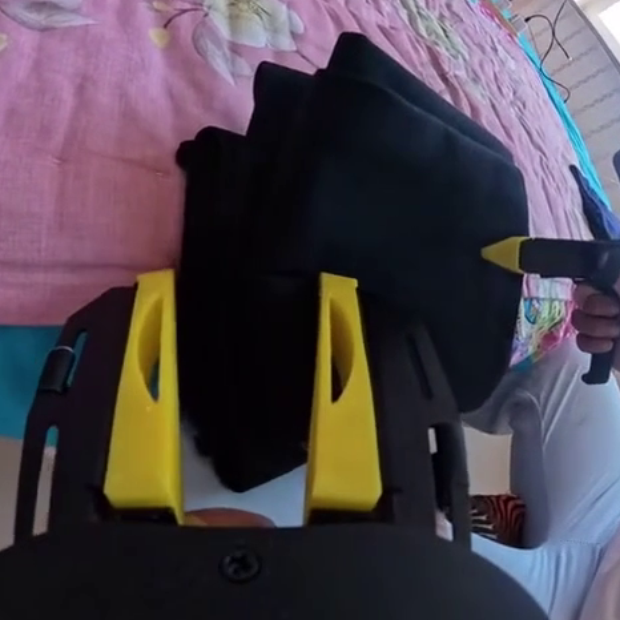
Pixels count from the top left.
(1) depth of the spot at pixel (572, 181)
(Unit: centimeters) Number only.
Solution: 89.4
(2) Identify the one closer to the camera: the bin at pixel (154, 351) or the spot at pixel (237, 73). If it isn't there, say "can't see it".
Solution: can't see it
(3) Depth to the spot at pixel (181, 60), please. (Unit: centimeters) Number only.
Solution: 22.4
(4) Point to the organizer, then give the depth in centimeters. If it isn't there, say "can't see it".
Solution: can't see it
